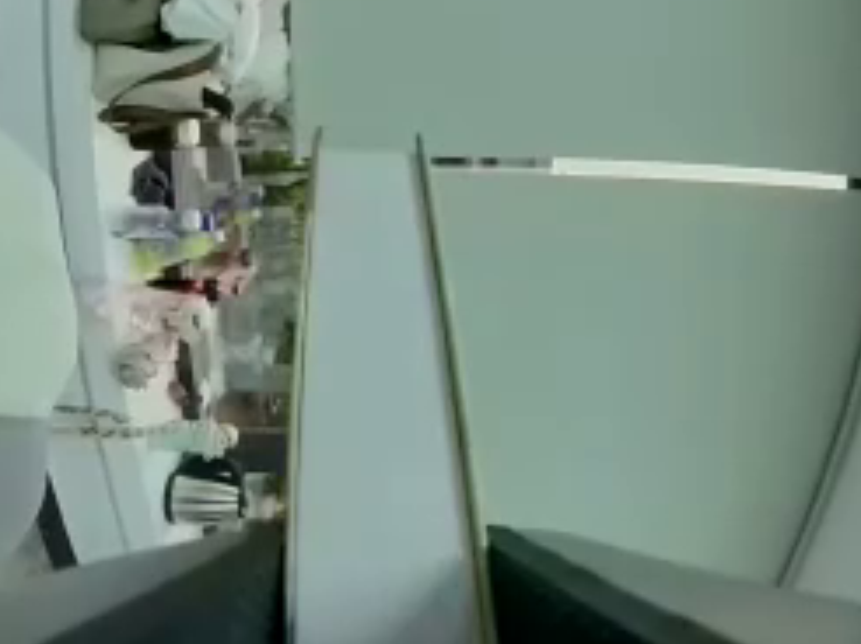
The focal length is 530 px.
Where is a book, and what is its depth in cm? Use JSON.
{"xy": [390, 505], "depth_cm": 9.6}
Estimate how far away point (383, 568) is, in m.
0.089
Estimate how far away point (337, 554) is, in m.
0.090
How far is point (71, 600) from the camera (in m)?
0.061
